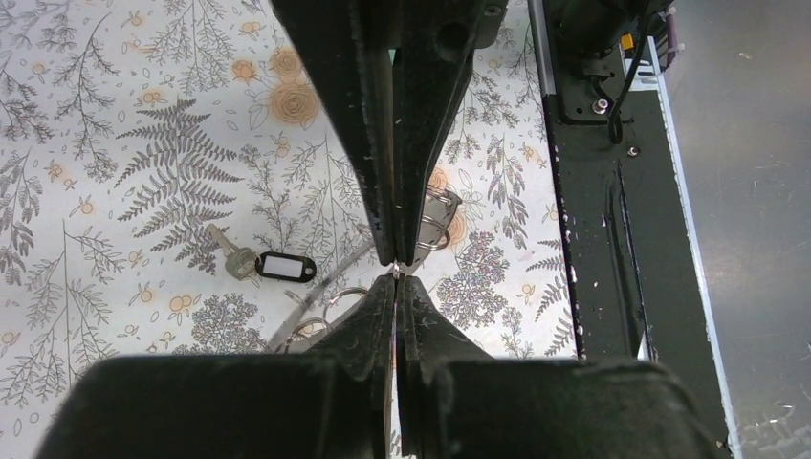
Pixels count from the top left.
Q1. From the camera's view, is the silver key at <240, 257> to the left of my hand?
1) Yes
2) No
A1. 1

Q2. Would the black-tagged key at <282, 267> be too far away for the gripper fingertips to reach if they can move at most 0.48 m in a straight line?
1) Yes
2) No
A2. 2

